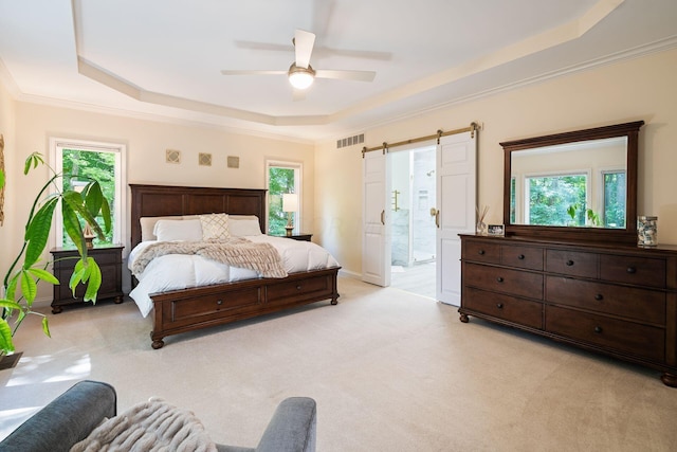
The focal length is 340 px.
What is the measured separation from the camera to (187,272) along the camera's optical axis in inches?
127

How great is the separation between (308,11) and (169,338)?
3110 mm

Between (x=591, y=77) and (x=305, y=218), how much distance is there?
4.77 meters

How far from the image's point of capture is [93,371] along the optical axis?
2576 mm

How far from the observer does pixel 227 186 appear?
5676 millimetres

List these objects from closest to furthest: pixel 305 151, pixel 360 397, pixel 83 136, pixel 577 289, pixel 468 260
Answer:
pixel 360 397
pixel 577 289
pixel 468 260
pixel 83 136
pixel 305 151

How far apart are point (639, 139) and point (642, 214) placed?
2.11ft

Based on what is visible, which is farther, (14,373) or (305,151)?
(305,151)

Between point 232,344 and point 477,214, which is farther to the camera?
point 477,214

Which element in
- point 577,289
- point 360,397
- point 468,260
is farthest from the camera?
point 468,260

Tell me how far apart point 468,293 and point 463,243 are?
1.76 feet

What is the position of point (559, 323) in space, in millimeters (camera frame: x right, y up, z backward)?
(1911, -843, -2953)

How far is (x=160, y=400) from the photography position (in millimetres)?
1134

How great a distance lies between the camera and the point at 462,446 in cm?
179

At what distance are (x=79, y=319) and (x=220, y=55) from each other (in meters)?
3.21

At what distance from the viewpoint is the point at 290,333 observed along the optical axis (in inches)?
132

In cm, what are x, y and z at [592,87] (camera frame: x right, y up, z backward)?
(238, 130, -319)

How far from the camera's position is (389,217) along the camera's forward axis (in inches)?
208

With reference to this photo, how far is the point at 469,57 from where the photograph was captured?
341 centimetres

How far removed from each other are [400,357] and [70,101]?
194 inches

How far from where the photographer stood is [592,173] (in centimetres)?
315

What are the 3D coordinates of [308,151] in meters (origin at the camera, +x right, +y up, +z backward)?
(-0.59, 1.45, -6.66)

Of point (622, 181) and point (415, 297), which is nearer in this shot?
point (622, 181)
